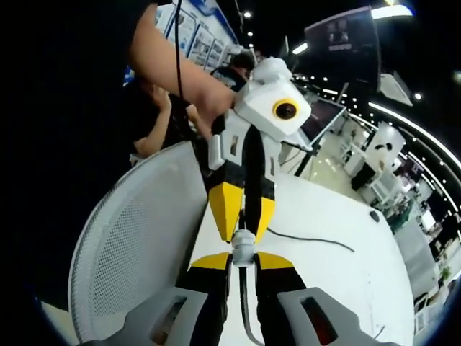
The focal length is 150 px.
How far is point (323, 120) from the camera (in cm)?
55.1
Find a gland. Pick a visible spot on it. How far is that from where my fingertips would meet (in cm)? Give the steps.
Where the fingertips would meet: at (241, 248), depth ≈ 12.5 cm
Gland: at (243, 249), depth ≈ 10.9 cm
Forward = object depth - fingertip depth = 10.9 - 12.5 = -1.6 cm
Right of the fingertips ≈ 0.1 cm
Down from the fingertips ≈ -0.7 cm
Total distance = √(forward² + right² + down²) = √((-1.6)² + 0.1² + (-0.7)²) = 1.7 cm
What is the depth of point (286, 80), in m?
0.122
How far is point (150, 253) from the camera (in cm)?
21.3
